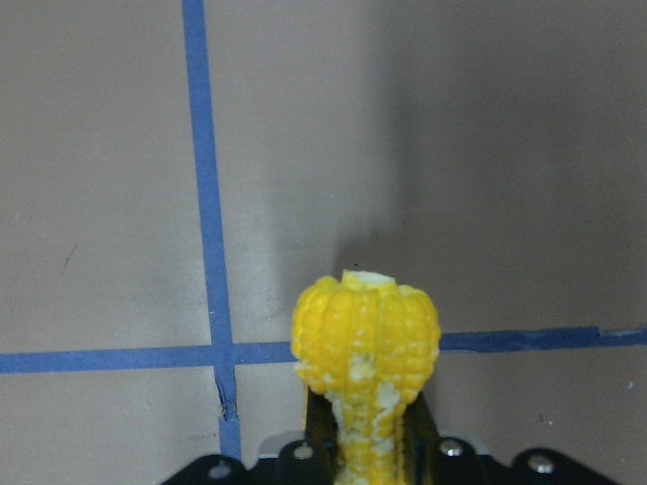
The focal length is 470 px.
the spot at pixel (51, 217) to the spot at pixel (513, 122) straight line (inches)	8.7
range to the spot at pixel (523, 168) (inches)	8.4
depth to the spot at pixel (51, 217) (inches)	8.8
